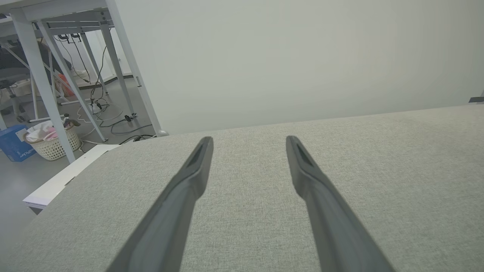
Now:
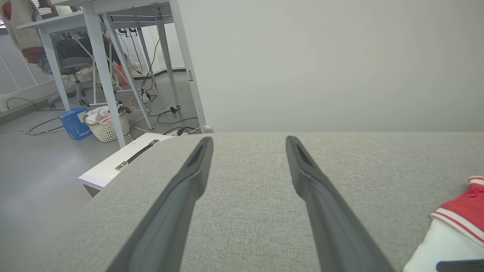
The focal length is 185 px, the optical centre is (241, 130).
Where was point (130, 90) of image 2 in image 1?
[77, 101]
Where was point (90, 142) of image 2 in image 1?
[34, 162]
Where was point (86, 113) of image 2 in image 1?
[26, 130]
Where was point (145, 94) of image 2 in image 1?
[95, 104]
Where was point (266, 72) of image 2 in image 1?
[213, 74]
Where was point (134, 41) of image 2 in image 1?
[77, 48]
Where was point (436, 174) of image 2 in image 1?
[344, 148]
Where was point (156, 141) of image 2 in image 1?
[107, 151]
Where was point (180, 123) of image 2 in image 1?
[138, 131]
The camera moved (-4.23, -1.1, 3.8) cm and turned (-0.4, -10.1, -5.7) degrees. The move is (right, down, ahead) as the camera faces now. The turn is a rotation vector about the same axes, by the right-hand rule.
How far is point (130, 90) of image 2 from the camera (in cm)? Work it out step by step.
Match in image 1: (77, 101)
Lens distortion: small
Without the rotation = (77, 101) rotated by (0.4, 10.1, 5.7) degrees = (131, 91)
Disparity in x = 131 − 130 = 1 px, too small to triangulate
Depth ≈ 229.9 cm
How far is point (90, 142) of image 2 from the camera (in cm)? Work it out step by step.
Match in image 1: (34, 162)
Lens distortion: too large to triangulate
Depth ≈ 126.2 cm
